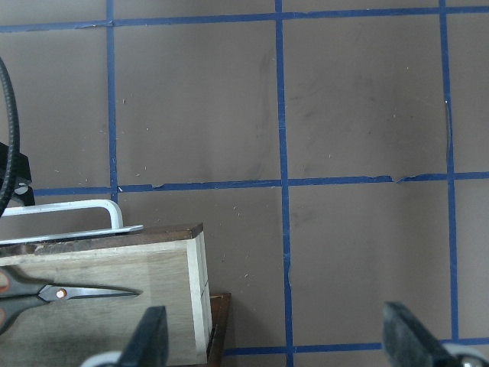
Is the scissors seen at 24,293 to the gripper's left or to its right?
left
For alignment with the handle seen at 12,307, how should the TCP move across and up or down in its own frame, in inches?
left by 9.0, down by 2.8
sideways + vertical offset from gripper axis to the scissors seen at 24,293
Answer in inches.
left by 8.5, down by 2.4
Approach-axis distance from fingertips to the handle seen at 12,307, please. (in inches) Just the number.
6.1
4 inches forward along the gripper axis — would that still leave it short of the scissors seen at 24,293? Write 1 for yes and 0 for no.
1
